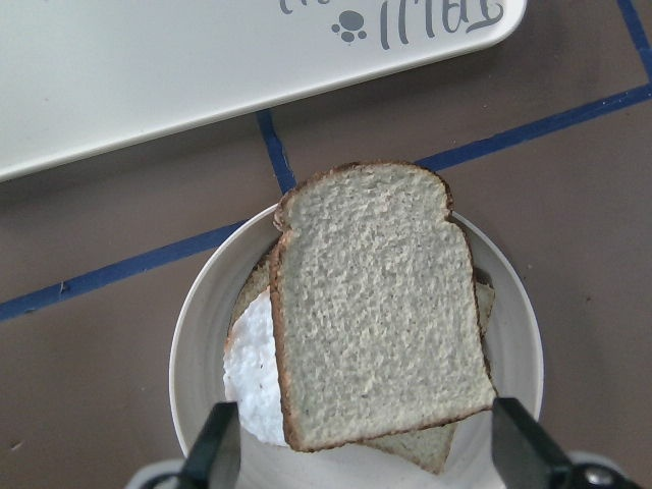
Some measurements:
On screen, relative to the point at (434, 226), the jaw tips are lower.
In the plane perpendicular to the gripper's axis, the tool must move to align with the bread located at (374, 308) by 0.011 m to the right and 0.018 m up.
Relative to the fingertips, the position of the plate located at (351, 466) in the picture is lower.
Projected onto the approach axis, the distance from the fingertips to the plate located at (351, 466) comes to 0.101 m.
